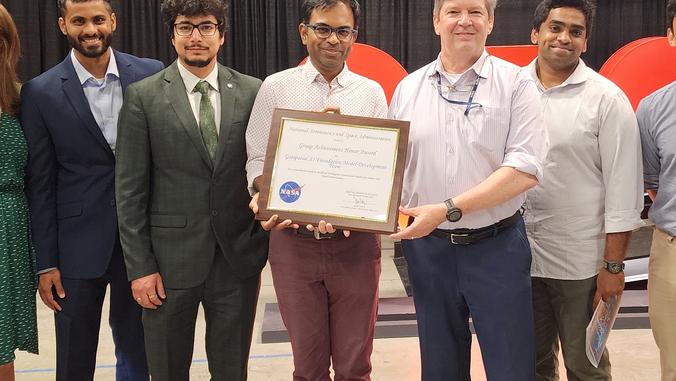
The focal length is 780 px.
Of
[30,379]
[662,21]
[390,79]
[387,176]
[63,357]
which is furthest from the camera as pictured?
[662,21]

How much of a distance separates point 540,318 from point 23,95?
6.17 ft

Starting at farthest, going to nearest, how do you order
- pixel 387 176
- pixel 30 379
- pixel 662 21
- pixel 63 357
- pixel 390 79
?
pixel 662 21, pixel 390 79, pixel 30 379, pixel 63 357, pixel 387 176

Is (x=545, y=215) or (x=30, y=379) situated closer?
(x=545, y=215)

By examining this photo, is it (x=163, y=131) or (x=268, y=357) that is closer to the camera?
(x=163, y=131)

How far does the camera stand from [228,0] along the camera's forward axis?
695 cm

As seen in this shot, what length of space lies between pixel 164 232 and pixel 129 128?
0.35 metres

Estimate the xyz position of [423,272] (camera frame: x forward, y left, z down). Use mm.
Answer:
(2403, -263, 247)

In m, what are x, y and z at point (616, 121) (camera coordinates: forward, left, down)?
(2.44, -0.89, -0.22)

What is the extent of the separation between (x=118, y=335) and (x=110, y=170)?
0.63 metres

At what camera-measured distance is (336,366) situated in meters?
2.67

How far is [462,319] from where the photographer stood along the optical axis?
8.03 ft

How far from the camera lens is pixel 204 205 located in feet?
8.21

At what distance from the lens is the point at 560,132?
248cm

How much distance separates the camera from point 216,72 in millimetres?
2559

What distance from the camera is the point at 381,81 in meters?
5.46

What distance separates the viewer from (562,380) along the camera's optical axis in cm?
372

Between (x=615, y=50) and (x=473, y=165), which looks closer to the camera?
(x=473, y=165)

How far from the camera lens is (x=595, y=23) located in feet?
22.7

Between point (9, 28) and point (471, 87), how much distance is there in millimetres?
1525

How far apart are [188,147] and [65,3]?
87cm

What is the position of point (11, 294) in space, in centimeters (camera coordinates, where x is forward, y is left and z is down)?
(262, 106, 33)

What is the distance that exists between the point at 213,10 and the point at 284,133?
0.48 metres
